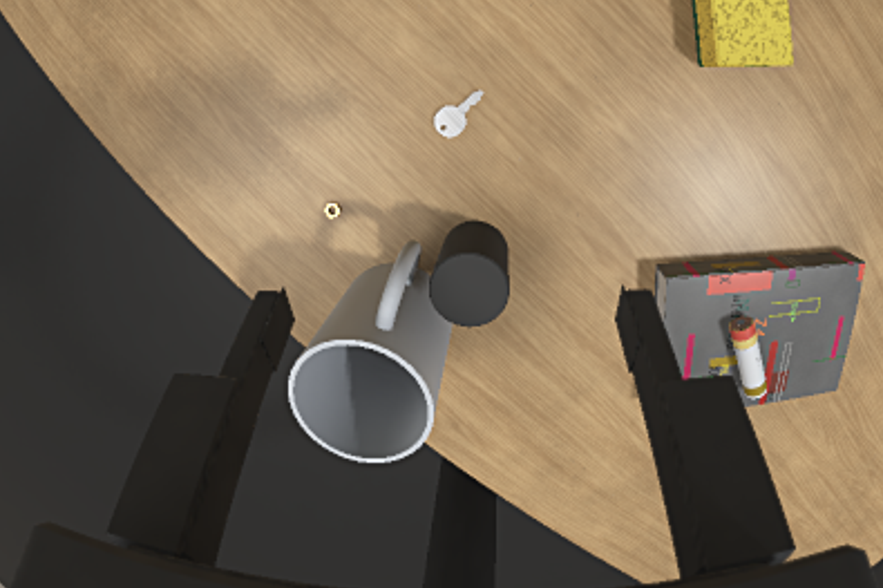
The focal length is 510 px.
Quick one: lateral offset from the jaws to the book in inches?
right 8.9
How far left or right should I steer the arm to line up with the mug in inches?
left 3.0
gripper has to go left to reach the battery?
no
Which of the sponge and the key has the smaller distance to the fingertips?
key
Determine if the end effector, advanced 2 inches along its pointing direction, would still be short of the battery.
yes
how far left or right do the fingers have to go to be in line with the spot at (83, 106)
(in inches)
left 12.9
How far should you strafe to line up with the spot at (148, 1) in inches?
left 9.7
